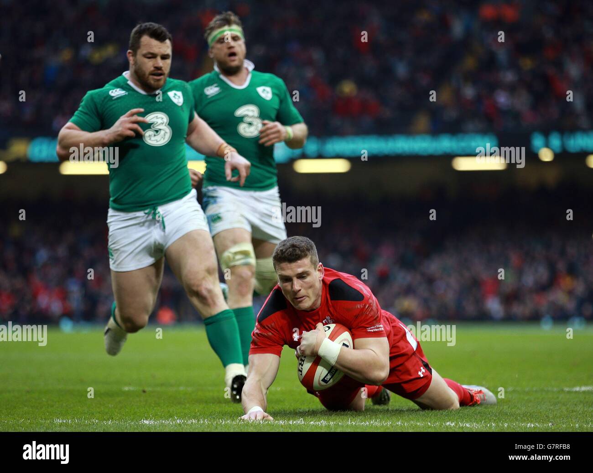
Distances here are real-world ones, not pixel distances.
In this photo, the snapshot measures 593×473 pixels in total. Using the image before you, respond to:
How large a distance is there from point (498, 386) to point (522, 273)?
18.2 meters

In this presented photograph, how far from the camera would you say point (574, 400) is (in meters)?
5.79

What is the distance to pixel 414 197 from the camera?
27312mm

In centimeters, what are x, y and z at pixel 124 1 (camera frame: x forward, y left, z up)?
(2750, 596, 814)

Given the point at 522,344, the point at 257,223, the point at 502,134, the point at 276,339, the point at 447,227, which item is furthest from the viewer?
the point at 447,227

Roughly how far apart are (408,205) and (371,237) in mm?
1753

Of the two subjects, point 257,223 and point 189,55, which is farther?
point 189,55

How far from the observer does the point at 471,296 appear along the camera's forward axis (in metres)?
24.2

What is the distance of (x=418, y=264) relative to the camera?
25.6 m

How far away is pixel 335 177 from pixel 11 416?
23234 millimetres

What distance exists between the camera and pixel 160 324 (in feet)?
79.1

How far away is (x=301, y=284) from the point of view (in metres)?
4.52

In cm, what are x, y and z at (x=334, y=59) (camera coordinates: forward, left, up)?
(2558, -123, 572)

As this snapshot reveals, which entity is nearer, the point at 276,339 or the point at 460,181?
the point at 276,339

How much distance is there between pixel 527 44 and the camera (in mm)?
24953

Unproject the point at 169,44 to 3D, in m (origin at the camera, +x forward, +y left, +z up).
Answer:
(5.96, 0.96, 1.44)

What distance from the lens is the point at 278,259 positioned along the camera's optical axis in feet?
14.8

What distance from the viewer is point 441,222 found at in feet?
87.5

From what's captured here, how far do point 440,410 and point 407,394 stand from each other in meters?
0.25

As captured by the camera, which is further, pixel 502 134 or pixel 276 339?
pixel 502 134

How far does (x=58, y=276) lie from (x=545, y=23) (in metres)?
17.5

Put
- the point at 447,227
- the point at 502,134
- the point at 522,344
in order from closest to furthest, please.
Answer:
the point at 522,344
the point at 502,134
the point at 447,227

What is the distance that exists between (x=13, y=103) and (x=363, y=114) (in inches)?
419
